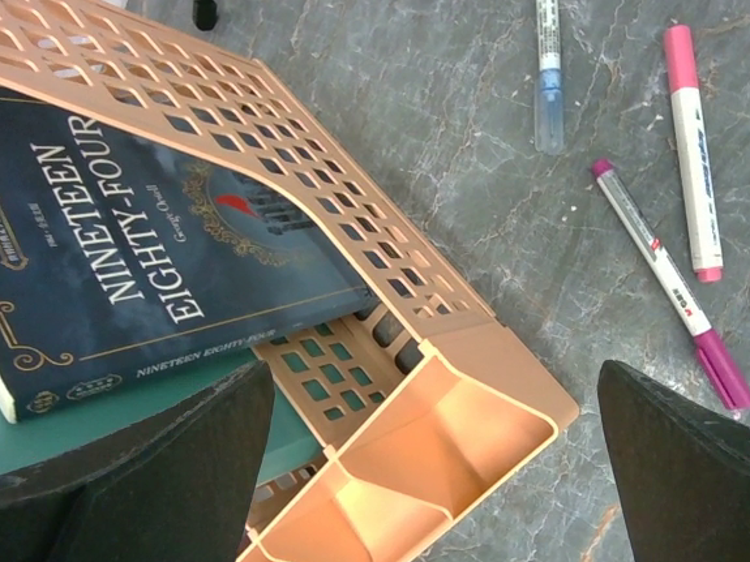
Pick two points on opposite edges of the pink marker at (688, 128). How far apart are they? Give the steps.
Actual size ≈ 12.3 cm
Edges: (675, 27), (710, 282)
Size in pixels = √((710 - 675)² + (282 - 27)²) = 257 px
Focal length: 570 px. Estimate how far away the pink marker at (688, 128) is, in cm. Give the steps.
Depth = focal length · actual size / size in pixels = 570 · 12.3 / 257 = 27.3 cm
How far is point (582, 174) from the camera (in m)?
0.301
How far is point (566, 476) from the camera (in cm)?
31.7
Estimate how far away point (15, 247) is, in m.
0.217
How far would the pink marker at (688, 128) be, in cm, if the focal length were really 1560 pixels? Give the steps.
Depth = focal length · actual size / size in pixels = 1560 · 12.3 / 257 = 74.7 cm
